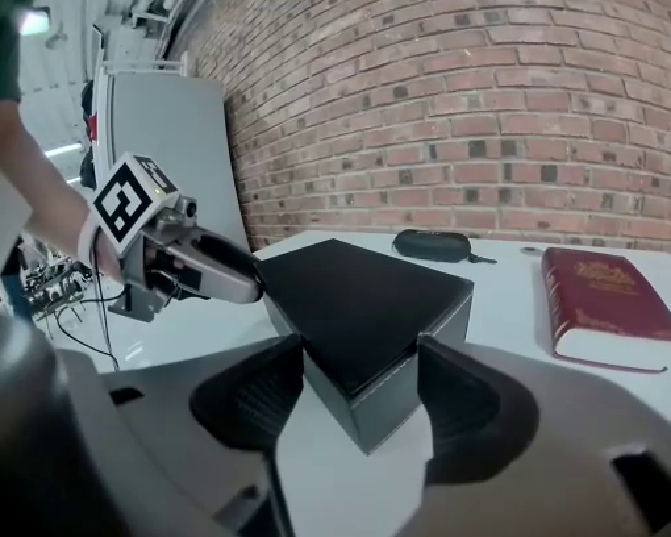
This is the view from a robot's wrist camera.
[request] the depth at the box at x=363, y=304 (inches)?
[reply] 4.7
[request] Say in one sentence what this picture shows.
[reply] A gripper's dark-tipped jaws reach toward a black box on a white table, with a second hand-held gripper at the left and a brick wall behind.
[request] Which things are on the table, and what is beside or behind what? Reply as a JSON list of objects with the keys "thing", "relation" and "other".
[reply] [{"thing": "black box", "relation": "on", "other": "white table"}, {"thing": "dark red book", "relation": "on", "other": "white table"}, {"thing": "black zip case", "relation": "on", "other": "white table"}, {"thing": "black zip case", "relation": "behind", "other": "black box"}, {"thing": "dark red book", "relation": "to the right of", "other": "black box"}, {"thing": "brick wall", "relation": "behind", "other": "white table"}]
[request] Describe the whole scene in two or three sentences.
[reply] A white table stands against a brick wall, holding a black box, a small black case and a thick dark red book with gold lettering. The jaws of a gripper are in the foreground near the box, and a person's arm at the left is next to another gripper with a black and white marker on it. Behind that arm are a pale grey panel and a cluttered, brightly lit room.
